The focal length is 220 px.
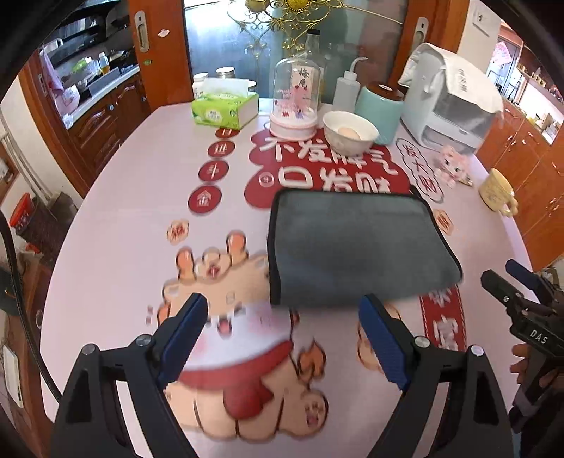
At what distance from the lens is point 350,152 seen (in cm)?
37.8

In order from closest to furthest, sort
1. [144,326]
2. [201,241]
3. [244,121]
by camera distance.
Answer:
[144,326] → [201,241] → [244,121]

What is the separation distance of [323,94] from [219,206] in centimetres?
43.0

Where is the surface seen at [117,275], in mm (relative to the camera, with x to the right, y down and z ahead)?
(-241, 55, 251)

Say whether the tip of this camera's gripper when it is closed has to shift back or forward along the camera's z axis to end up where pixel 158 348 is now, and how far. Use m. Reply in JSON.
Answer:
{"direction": "back", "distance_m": 0.064}

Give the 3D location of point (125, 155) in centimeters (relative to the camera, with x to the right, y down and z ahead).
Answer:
(-37.3, -20.1, 39.5)

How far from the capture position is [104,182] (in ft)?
1.145

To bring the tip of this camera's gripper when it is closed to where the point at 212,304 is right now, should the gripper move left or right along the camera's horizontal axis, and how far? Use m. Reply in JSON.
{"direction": "left", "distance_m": 0.081}

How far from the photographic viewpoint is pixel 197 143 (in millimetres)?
407

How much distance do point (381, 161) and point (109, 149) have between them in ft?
5.053

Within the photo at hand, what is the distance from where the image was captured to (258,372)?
207 millimetres

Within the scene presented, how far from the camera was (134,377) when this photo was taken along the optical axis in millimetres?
49

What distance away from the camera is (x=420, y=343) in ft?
0.222

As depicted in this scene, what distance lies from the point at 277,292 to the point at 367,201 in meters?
0.213

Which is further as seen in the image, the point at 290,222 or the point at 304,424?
the point at 290,222

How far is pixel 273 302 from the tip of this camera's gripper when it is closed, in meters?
0.105

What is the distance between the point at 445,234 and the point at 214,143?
1.613 ft

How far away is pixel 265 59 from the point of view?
1.502ft

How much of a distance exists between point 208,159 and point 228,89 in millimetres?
183

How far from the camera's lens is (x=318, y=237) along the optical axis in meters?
0.283

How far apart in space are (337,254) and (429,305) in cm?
16.4

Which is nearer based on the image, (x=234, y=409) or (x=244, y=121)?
(x=234, y=409)

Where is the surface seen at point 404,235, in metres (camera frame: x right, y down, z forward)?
(0.192, -0.005, 0.295)

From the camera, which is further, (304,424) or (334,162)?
(334,162)

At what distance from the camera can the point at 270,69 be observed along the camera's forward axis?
0.483 meters

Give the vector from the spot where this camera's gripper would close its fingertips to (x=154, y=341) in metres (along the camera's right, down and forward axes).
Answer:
(-0.050, 0.007, -0.061)

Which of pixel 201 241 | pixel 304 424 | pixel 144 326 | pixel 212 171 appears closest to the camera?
pixel 304 424
